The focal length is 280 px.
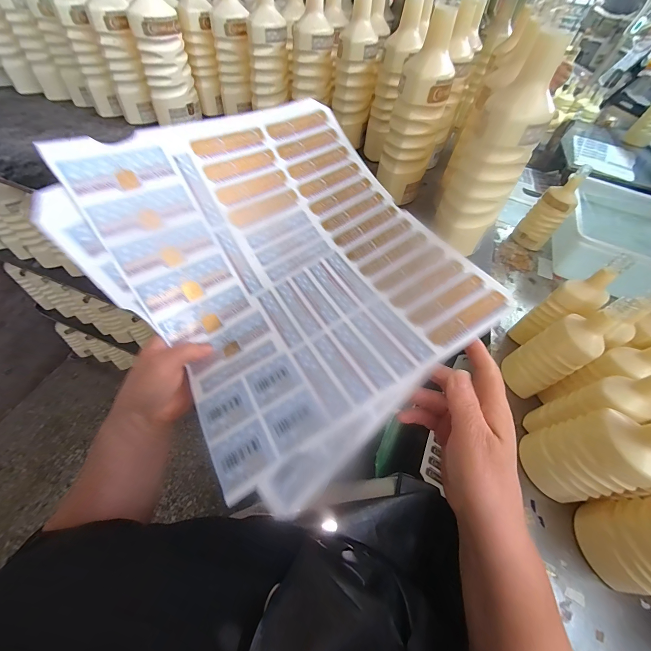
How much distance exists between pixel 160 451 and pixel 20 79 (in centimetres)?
92.8

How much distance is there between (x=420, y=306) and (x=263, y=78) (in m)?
0.584

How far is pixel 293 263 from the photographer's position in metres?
0.356

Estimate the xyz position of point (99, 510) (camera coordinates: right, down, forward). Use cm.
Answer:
(-24.0, 19.6, 29.8)

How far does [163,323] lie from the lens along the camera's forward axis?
11.98 inches

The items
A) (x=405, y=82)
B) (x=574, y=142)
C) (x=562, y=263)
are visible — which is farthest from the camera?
(x=574, y=142)

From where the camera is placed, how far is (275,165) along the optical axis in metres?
0.371

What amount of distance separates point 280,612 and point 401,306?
278 mm

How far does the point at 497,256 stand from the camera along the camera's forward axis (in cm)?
92.3

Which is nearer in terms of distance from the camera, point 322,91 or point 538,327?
point 322,91

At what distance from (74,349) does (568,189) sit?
5.743 ft

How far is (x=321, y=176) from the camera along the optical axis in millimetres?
387

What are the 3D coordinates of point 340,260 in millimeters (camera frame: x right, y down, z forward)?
(19, -82, 352)

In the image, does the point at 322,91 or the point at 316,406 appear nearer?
the point at 316,406

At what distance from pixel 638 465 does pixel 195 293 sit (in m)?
0.599

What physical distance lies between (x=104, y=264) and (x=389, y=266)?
0.306m

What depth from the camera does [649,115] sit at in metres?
1.369

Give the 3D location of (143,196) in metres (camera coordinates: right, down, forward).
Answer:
(-0.197, -0.139, 0.303)

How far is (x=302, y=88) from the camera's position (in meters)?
0.554

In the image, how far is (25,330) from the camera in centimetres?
94.1

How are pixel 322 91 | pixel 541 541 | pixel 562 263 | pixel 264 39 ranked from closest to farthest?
pixel 541 541 < pixel 264 39 < pixel 322 91 < pixel 562 263

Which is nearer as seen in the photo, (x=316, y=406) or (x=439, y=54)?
(x=316, y=406)

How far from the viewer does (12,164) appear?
46.9cm
